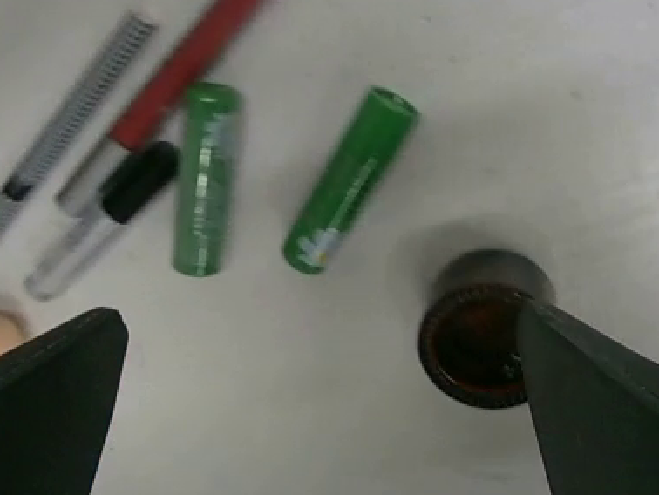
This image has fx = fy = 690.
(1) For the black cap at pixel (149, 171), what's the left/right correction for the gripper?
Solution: Should be 65 millimetres to the left.
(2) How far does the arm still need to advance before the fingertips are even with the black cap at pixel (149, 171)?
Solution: 96 millimetres or so.
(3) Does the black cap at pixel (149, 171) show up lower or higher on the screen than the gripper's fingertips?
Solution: In the picture, the black cap at pixel (149, 171) appears higher than the gripper's fingertips.
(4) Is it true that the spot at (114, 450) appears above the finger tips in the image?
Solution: No.
